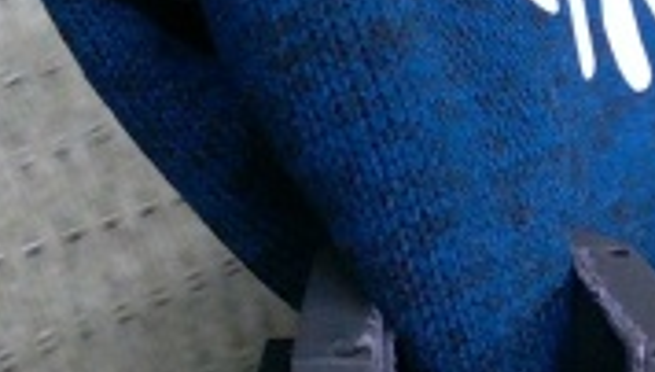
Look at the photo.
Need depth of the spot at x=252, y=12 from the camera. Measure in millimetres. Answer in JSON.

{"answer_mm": 86}

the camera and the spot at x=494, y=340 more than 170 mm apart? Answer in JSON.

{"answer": false}

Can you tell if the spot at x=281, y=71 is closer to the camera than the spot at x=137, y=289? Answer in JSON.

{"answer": true}

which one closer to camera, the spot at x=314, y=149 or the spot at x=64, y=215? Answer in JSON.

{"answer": "spot at x=314, y=149"}

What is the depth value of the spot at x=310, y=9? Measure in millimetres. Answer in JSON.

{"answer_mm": 86}

